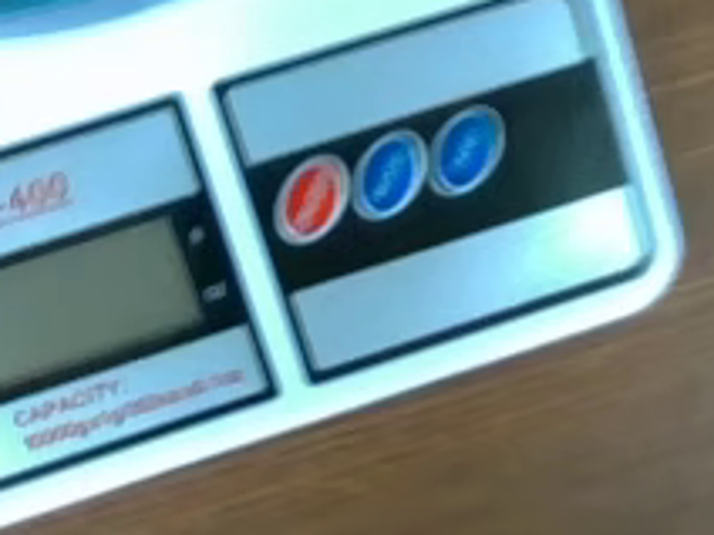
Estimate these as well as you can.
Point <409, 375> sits 200 mm from the camera.
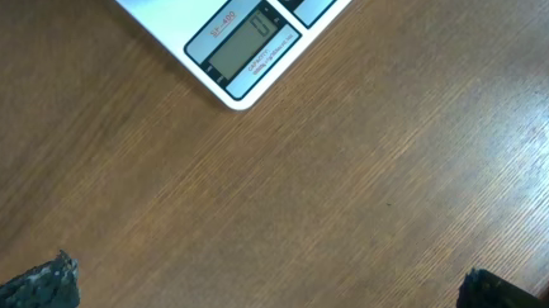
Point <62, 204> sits 311 mm from the camera.
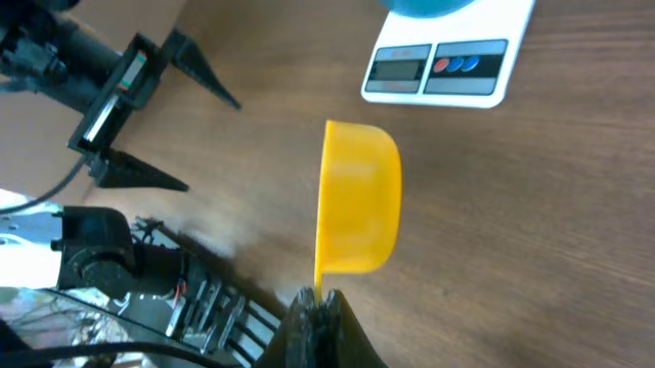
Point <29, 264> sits 309 mm from the camera.
